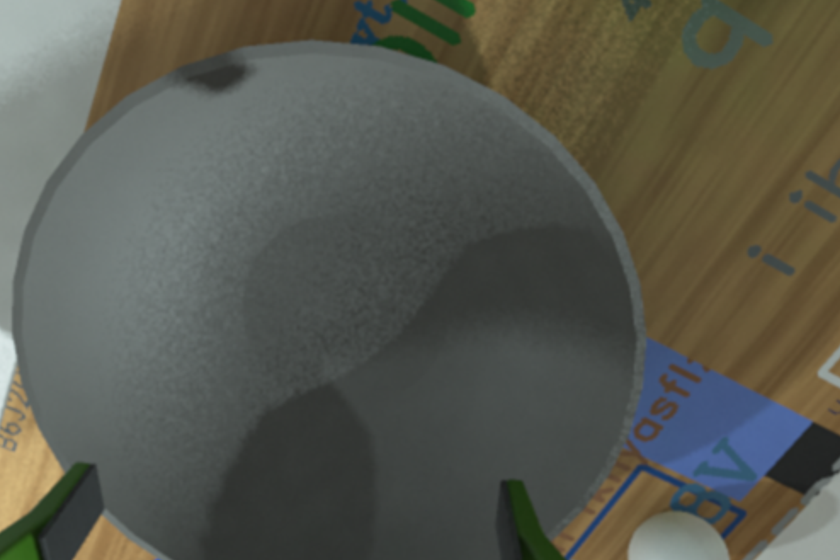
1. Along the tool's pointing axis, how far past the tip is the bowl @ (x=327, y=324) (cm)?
10.8
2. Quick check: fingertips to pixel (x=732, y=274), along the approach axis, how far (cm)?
11.2
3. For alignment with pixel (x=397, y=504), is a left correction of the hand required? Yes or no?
no
